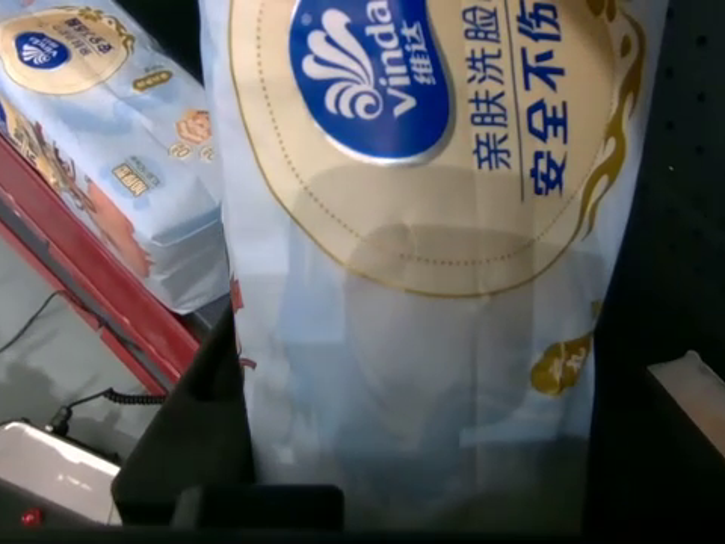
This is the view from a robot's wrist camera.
### Taking depth into account, what's the distance between the point at column 120, row 118 and the point at column 124, row 381?
1061 mm

### Work out how far the point at column 47, row 378 is from the camera's viewpoint.
1109 mm

### Quick check: how far is the point at column 111, row 392 from the point at column 47, row 378?
144 mm

### Tell me if the point at column 111, row 392 is nearer to the camera than 900 mm.
Nope

